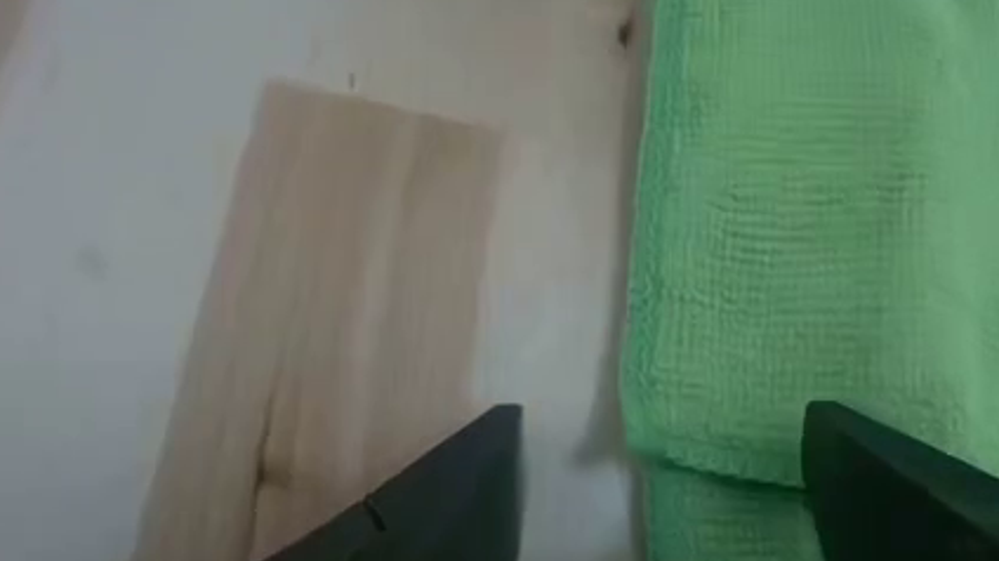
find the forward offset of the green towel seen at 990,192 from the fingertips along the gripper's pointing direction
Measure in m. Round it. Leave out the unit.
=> 0.04
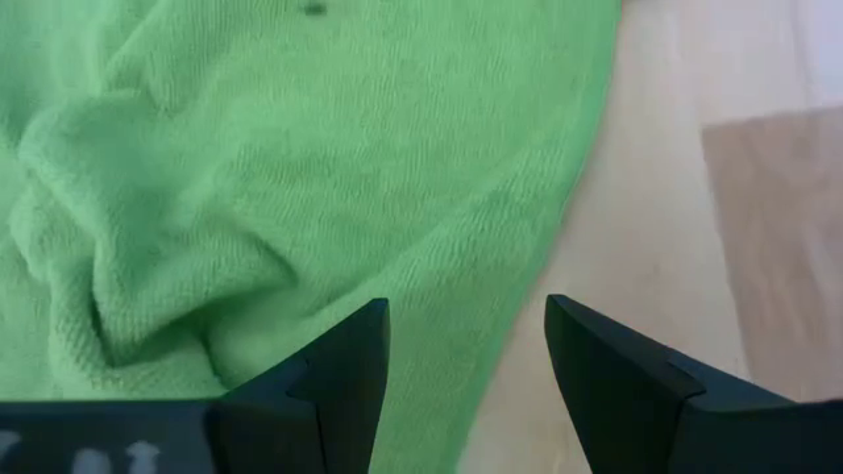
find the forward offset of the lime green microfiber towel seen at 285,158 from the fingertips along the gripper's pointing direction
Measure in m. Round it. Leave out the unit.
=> 0.06
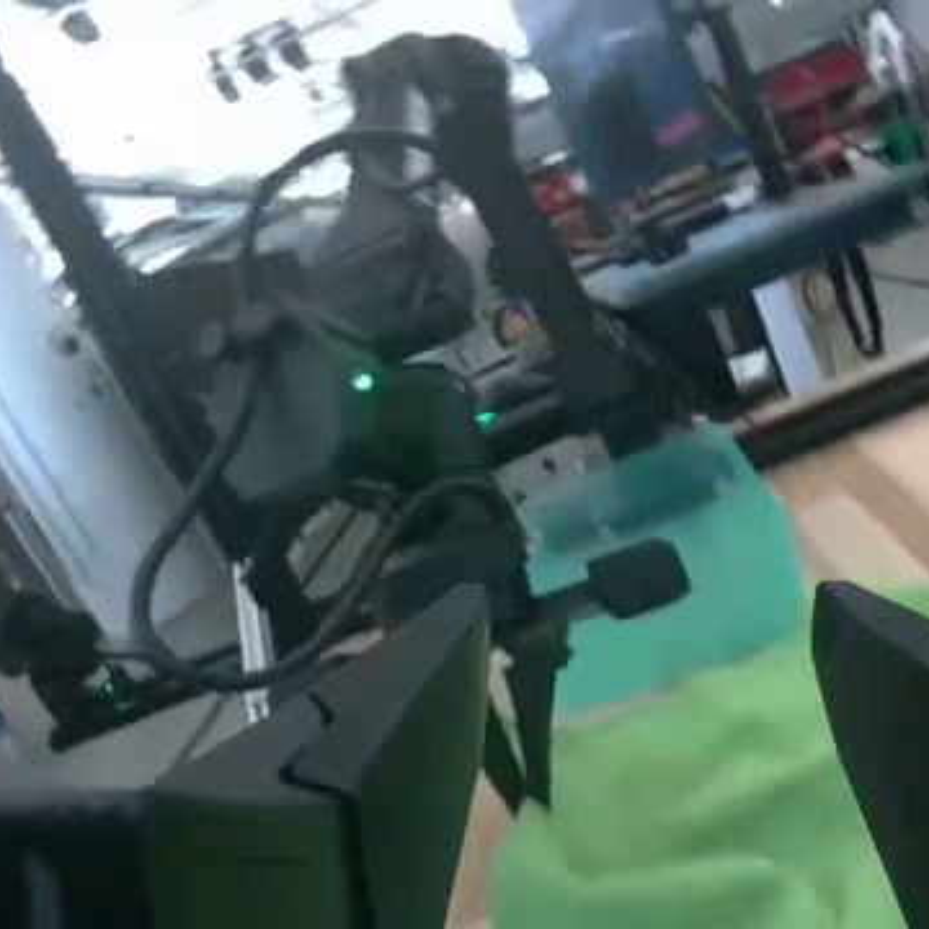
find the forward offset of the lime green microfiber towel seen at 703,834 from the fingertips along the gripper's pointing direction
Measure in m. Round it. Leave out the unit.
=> 0.19
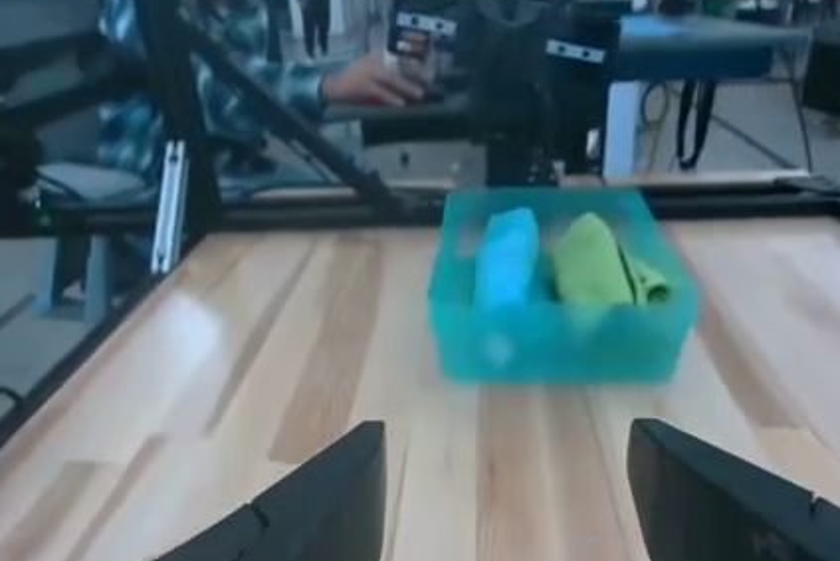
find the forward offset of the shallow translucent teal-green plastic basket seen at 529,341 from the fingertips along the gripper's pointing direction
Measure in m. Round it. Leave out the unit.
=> 0.32
